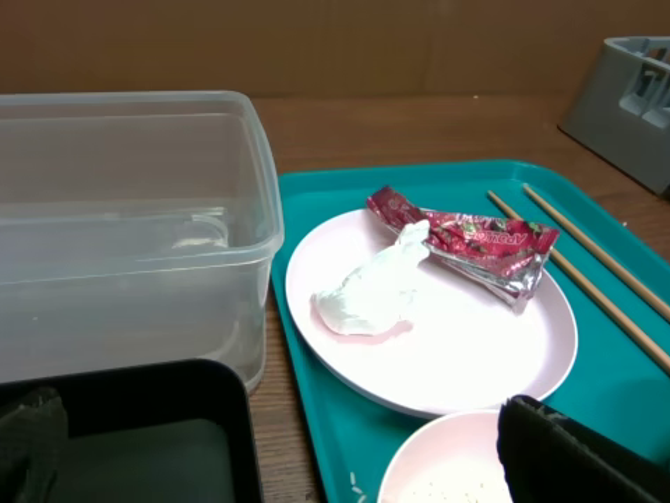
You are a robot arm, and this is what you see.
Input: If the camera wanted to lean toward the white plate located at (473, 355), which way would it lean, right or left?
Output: right
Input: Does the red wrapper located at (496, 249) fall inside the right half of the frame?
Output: yes
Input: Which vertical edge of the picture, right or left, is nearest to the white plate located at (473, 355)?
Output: right
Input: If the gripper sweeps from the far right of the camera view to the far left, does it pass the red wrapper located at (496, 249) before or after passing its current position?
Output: before
